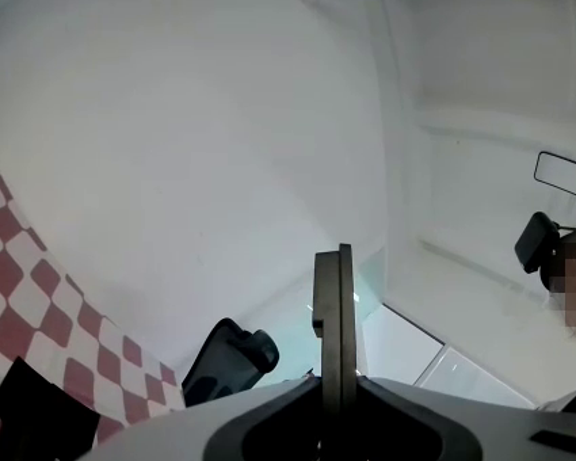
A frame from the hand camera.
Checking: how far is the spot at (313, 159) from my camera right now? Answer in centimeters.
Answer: Looks like 123.8 cm.
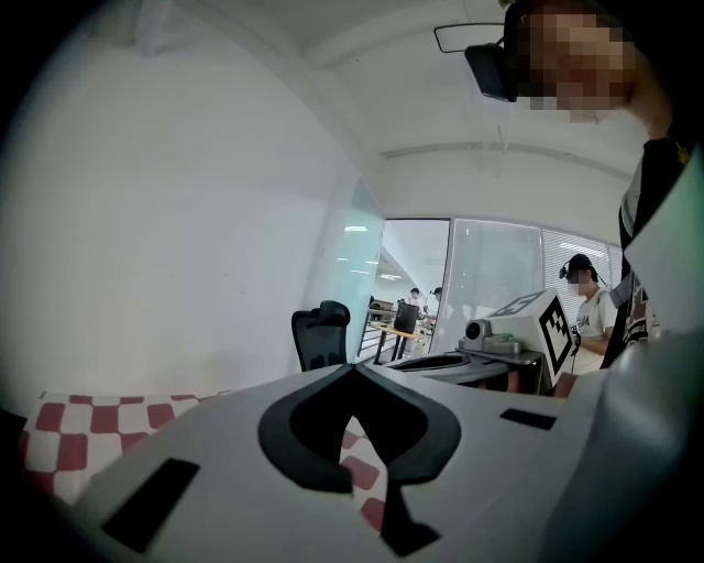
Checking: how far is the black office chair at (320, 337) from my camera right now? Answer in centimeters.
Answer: Looks like 100.5 cm.
